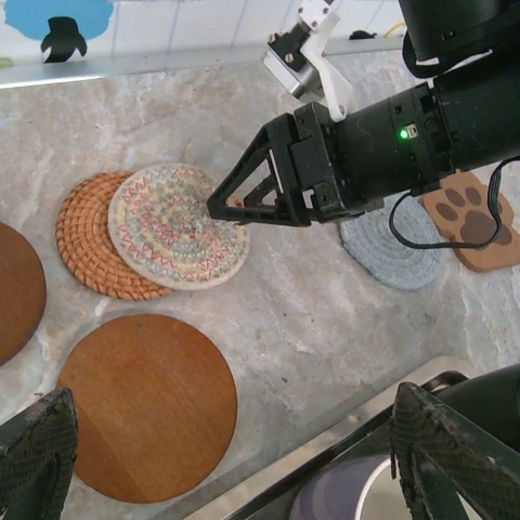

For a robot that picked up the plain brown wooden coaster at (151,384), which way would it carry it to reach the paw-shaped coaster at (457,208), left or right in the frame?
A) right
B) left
A
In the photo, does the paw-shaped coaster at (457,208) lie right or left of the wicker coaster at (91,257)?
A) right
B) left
A
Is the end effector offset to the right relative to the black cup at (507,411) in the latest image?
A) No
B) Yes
A
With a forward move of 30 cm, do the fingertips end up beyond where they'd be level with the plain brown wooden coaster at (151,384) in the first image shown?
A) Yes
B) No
A
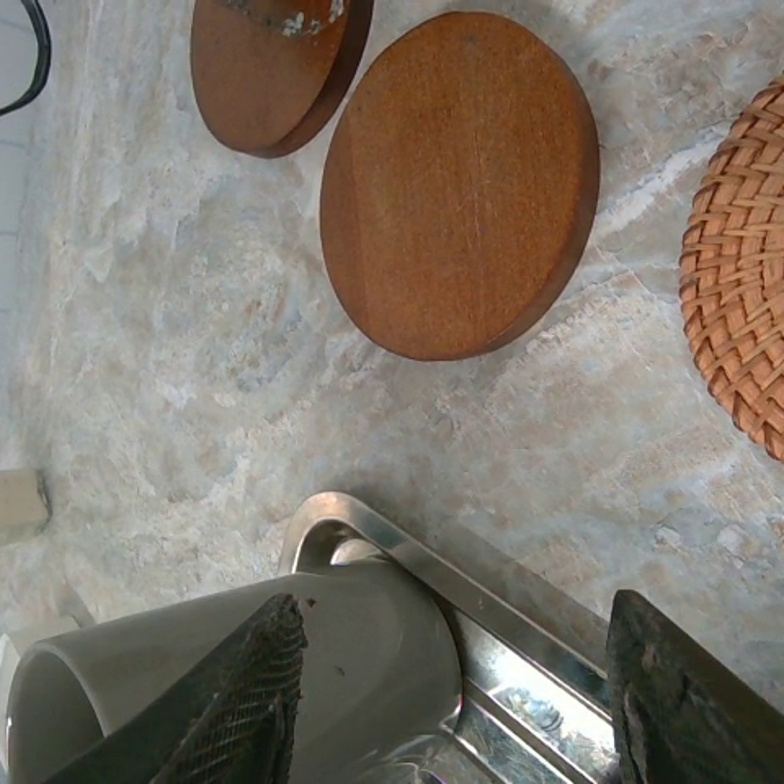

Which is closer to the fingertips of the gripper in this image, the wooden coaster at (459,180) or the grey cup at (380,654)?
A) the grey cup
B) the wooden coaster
A
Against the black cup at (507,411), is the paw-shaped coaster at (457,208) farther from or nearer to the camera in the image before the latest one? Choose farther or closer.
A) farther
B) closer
A
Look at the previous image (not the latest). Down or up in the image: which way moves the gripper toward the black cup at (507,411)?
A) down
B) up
A
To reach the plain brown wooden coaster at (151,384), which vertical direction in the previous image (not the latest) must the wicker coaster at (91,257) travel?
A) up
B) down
B
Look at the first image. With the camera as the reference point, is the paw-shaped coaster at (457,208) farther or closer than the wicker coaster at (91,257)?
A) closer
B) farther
B
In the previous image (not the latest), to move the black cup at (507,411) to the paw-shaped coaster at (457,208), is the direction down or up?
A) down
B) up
B
